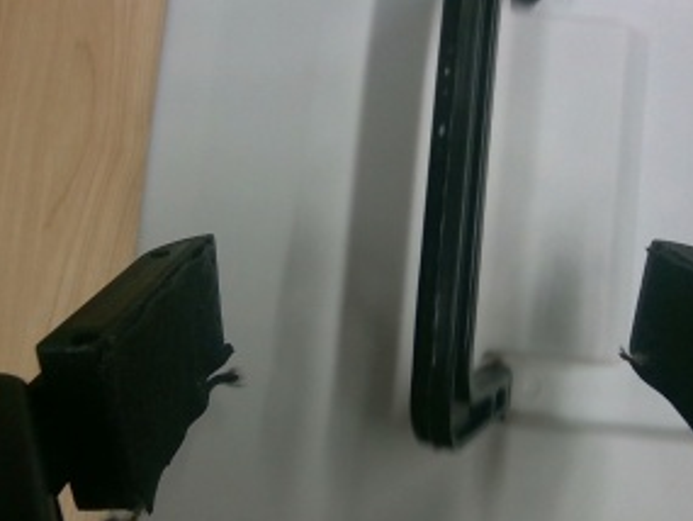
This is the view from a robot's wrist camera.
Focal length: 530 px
[request] Camera-to-point (662, 118) range?
[reply] 16.6 centimeters
[request] what is distance of point (684, 137) to the camera
[reply] 16.6 centimeters
[request] Please tell me the depth of point (592, 159) as seen from the camera.
[reply] 16.4 centimeters
